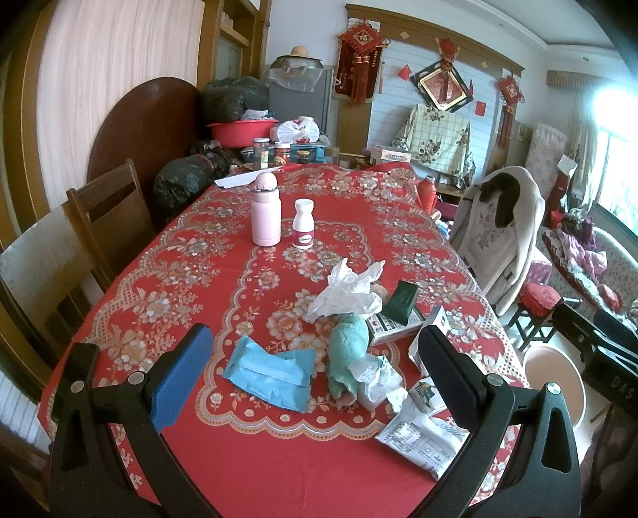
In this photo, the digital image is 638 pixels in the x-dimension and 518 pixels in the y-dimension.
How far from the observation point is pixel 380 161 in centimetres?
96.7

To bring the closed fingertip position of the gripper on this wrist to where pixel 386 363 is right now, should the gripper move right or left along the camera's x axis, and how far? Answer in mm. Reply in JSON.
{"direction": "right", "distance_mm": 81}

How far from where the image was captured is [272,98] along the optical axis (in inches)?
67.72

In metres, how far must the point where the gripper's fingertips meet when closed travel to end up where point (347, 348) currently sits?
0.18

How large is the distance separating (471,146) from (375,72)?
1.56 m

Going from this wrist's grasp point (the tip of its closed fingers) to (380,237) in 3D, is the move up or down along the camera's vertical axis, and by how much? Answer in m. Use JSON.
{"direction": "up", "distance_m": 0.097}

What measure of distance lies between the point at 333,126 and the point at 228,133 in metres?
1.68

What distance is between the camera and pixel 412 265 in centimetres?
55.0

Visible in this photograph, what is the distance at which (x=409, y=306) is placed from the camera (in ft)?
1.19

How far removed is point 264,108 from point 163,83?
0.67 m

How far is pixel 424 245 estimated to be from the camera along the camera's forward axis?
0.64 meters

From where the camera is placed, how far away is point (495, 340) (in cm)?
36.1

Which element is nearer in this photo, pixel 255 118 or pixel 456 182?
pixel 255 118

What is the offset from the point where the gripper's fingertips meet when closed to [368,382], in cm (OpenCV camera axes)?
(5.9, 10.0, 11.4)

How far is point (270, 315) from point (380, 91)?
2875 mm

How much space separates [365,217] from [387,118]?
95.09 inches

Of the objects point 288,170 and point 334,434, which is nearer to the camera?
point 334,434

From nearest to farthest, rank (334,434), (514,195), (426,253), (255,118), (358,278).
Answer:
(334,434) < (358,278) < (426,253) < (514,195) < (255,118)

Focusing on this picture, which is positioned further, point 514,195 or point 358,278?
point 514,195

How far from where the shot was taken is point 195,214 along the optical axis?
2.290 feet

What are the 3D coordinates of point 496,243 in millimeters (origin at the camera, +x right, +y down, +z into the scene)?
(772, -73, 839)

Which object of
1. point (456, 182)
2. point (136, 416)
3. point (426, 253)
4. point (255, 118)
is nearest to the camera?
point (136, 416)

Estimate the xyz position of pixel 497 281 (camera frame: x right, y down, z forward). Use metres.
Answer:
(0.773, 0.087, 0.837)

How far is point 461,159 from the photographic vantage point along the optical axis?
2521 mm

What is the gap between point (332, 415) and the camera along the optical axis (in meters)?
0.26

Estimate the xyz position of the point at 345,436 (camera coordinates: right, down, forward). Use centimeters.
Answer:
(3.6, 21.0, 23.7)

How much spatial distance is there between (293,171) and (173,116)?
0.90 metres
